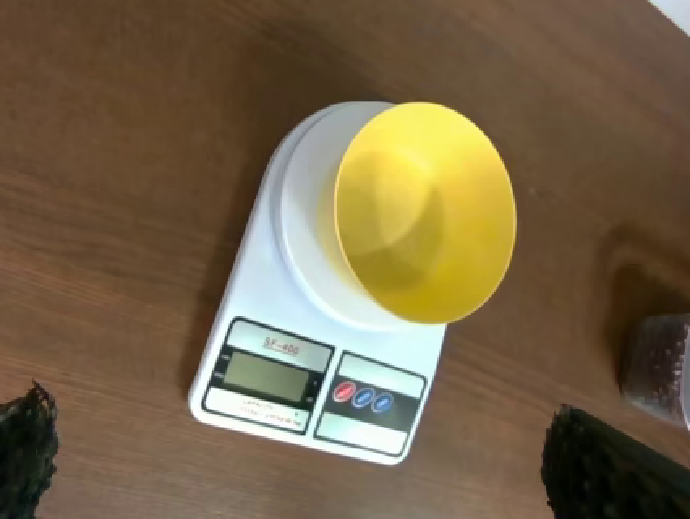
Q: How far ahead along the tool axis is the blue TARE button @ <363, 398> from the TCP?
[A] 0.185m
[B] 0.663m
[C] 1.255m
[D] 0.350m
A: A
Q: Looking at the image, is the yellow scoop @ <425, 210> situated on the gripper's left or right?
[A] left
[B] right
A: B
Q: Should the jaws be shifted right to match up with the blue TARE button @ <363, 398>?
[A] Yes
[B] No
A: A
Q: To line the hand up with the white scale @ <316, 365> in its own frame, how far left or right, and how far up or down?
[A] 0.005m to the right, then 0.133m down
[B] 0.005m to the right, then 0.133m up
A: A
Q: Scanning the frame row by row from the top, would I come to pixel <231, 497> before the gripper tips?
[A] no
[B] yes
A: A
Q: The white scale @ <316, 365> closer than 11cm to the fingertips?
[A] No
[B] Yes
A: A
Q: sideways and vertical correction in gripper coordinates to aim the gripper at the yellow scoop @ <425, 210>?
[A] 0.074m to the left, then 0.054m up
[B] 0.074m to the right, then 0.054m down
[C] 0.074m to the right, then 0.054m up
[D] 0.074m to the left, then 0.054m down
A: B
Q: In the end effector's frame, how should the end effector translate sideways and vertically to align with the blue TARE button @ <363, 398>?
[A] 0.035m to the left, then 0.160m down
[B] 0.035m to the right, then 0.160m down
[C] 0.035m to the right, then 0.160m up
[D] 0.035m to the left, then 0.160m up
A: B
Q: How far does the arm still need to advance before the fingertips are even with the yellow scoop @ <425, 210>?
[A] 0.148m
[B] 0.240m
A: B
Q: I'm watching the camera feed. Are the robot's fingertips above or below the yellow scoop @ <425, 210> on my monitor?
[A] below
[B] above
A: A
